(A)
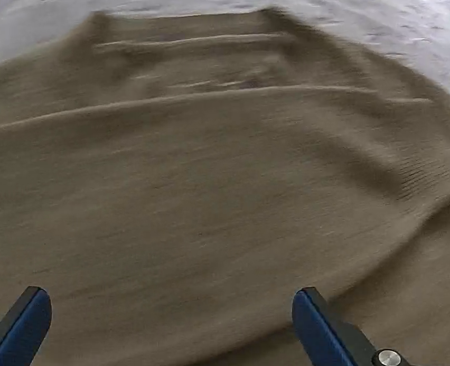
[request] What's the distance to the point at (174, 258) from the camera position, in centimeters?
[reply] 14.0 cm or so.
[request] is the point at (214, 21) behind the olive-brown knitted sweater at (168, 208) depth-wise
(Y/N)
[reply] Y
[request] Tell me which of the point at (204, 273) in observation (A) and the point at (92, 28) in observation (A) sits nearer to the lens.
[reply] The point at (204, 273) in observation (A) is closest.
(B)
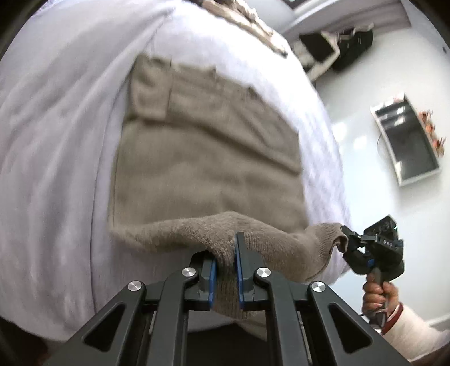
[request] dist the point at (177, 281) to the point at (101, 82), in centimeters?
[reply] approx 30.3 cm
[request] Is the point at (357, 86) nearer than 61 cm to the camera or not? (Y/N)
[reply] N
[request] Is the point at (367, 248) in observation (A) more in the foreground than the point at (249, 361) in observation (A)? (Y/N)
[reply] N
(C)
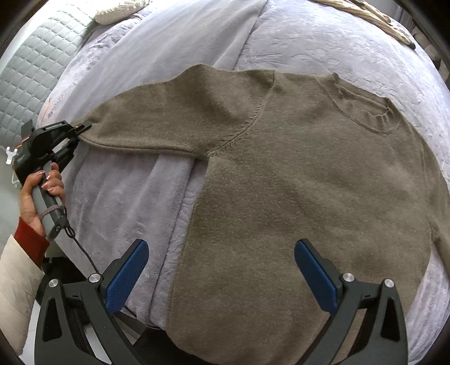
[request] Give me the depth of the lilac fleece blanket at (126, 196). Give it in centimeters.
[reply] It's about 24.1 cm away.
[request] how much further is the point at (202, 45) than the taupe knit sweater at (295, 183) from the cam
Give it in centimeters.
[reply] By about 6.2 cm.
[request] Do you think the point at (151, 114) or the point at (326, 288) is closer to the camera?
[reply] The point at (326, 288) sits closer.
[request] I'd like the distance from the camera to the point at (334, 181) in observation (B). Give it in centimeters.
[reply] Estimated at 56.9 cm.
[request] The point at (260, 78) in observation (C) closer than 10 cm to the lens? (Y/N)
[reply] N
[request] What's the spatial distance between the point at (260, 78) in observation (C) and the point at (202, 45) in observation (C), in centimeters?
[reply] approx 16.5 cm
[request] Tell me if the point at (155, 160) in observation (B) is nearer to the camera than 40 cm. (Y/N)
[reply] Y
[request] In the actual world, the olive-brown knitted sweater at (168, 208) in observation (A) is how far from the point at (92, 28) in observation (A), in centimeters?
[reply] Roughly 12.0 cm in a straight line.
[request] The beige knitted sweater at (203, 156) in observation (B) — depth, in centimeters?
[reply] About 27.3 cm.
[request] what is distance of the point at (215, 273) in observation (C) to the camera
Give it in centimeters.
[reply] About 18.0 cm.
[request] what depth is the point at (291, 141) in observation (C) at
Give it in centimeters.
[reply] I'd estimate 21.6 cm.
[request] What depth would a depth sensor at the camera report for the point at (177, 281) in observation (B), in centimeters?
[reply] 6.7 cm or so.
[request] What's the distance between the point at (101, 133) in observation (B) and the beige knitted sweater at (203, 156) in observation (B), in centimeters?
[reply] I'd say 16.2 cm.
